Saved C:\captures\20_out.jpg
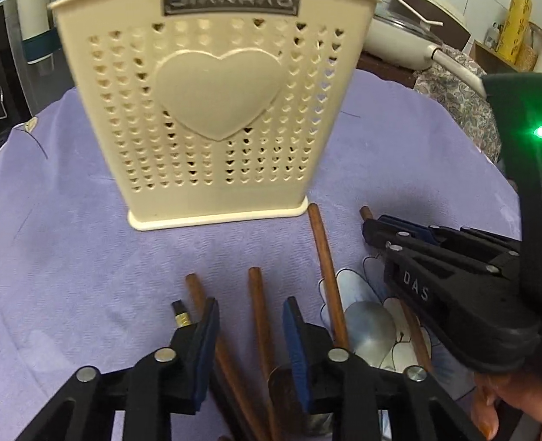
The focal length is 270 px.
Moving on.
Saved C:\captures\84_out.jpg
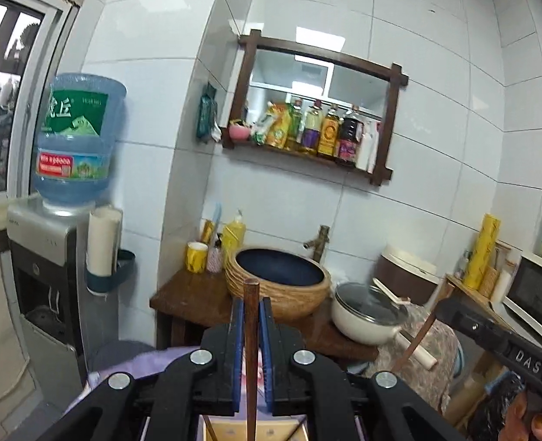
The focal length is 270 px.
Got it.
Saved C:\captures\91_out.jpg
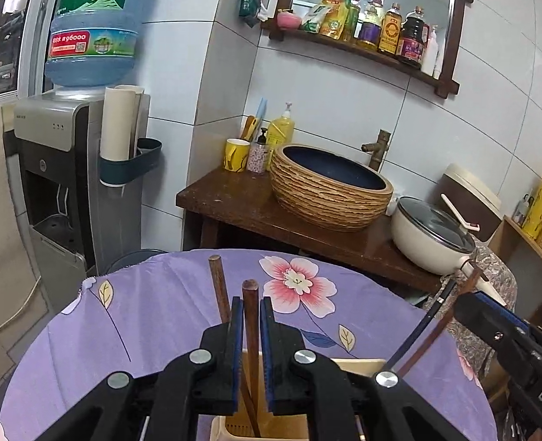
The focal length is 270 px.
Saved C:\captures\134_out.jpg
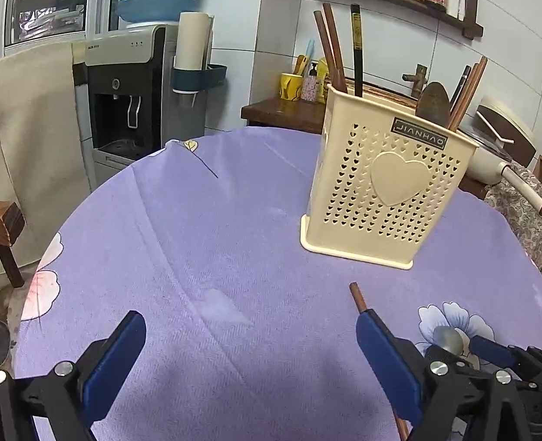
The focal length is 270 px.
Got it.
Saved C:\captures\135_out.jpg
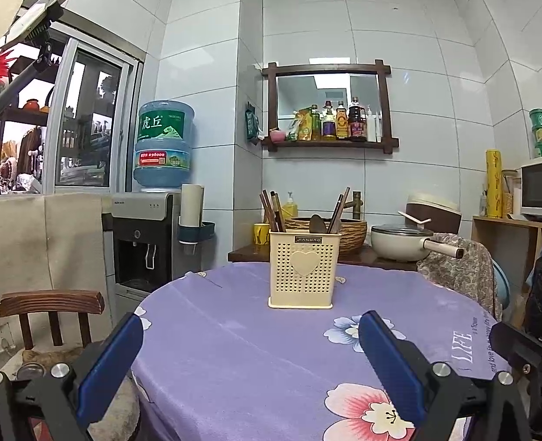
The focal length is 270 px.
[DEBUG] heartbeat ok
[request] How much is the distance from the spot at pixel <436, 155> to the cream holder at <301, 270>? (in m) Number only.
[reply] 1.287
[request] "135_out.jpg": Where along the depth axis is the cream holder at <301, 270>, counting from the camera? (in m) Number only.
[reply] 0.519
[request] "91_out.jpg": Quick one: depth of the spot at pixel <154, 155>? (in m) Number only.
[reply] 0.648
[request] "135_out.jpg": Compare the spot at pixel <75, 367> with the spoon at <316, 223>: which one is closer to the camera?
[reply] spot at pixel <75, 367>
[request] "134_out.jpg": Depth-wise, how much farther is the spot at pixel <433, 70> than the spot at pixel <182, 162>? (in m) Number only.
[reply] 0.463
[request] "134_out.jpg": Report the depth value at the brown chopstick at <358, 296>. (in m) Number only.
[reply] 0.222
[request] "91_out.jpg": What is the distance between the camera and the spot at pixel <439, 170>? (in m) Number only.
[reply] 0.940
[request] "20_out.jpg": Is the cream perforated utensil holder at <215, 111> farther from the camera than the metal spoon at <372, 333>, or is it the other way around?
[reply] metal spoon
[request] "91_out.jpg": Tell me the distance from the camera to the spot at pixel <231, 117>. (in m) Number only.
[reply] 0.926
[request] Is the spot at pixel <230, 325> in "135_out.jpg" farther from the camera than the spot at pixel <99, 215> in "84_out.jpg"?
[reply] no
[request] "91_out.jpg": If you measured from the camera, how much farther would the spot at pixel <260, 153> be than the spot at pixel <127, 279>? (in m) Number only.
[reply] 0.551
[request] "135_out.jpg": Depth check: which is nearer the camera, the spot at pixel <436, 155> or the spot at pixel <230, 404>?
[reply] spot at pixel <230, 404>
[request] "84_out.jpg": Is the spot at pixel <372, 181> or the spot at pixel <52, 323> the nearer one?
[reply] spot at pixel <52, 323>
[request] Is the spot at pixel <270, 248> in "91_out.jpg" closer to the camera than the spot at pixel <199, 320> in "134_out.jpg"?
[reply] no
